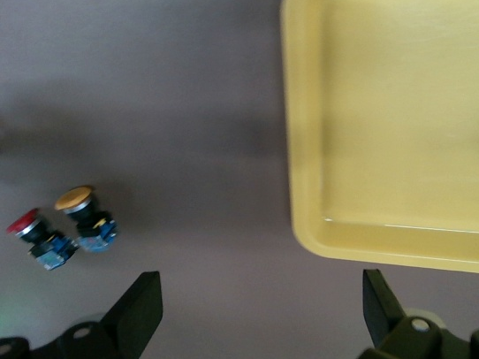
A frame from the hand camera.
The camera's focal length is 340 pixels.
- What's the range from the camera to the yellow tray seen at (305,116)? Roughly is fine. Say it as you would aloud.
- twenty-eight centimetres
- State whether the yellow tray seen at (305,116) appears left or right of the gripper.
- right
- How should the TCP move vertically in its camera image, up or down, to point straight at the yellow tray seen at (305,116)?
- up
